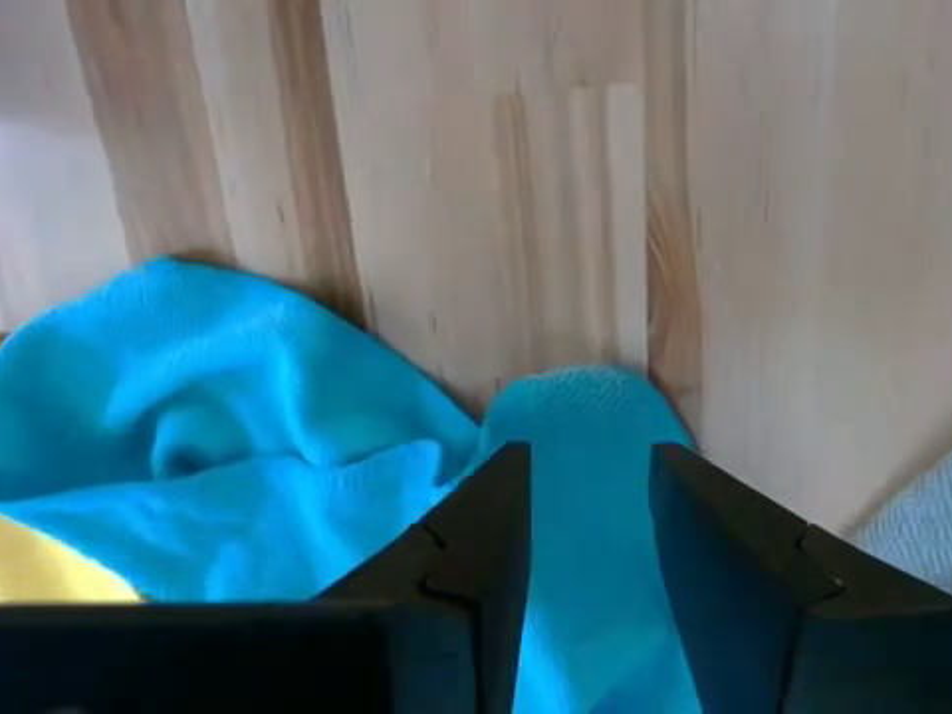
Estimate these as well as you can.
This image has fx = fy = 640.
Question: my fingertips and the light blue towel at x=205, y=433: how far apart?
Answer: 16.9 centimeters

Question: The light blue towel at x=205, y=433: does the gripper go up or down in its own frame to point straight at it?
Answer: down

